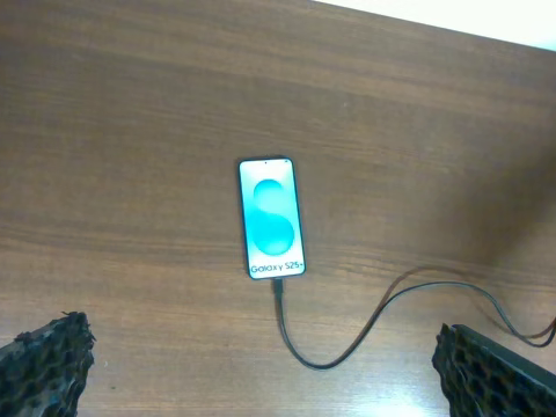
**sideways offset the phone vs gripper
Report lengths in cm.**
right: 0.4

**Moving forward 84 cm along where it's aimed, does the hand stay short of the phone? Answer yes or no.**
No

